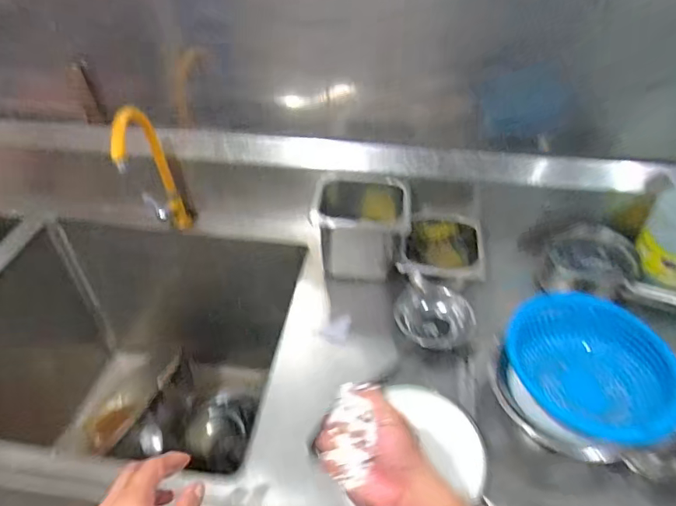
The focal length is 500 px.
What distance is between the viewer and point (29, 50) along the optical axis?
1.035 metres

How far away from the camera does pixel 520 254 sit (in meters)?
0.964

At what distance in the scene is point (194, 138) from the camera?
1.015 m

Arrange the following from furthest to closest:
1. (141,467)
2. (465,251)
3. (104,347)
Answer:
(104,347) → (465,251) → (141,467)

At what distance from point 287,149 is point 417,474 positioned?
0.714 meters

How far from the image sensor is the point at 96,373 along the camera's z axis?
132.7 centimetres

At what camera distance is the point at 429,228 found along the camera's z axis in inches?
39.17

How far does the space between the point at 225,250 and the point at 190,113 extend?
332mm

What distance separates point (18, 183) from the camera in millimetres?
1148

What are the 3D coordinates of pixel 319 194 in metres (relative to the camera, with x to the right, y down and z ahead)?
(-0.035, -0.108, 0.932)

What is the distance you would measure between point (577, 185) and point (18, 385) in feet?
4.641

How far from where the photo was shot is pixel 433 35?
3.116 ft

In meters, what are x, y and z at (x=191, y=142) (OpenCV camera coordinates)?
(-0.297, -0.223, 1.013)

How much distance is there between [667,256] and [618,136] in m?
0.333

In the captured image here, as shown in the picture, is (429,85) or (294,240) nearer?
(429,85)

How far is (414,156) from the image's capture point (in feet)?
3.167

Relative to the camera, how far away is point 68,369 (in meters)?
1.265

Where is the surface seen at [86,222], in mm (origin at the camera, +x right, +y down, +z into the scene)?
(-606, -73, 1198)

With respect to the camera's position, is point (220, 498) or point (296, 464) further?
point (296, 464)

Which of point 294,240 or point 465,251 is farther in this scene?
point 294,240

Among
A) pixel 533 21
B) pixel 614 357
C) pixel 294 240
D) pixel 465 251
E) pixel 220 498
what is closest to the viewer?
pixel 220 498

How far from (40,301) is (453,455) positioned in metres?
0.999

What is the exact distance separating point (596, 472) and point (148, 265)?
46.72 inches
